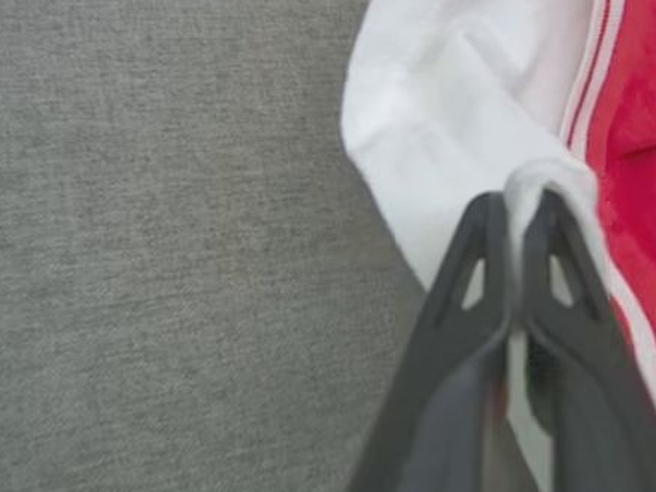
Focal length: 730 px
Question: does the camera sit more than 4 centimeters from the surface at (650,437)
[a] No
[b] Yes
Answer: b

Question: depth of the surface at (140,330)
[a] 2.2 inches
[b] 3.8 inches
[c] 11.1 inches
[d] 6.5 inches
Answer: d

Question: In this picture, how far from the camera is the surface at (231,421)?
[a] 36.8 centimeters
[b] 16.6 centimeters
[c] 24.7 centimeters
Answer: b

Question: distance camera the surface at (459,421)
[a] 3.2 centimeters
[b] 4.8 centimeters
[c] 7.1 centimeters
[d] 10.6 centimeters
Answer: c

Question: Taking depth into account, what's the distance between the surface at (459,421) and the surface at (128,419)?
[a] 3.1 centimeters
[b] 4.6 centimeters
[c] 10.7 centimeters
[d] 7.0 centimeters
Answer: c

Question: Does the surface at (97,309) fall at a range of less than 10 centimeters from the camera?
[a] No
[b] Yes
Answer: a

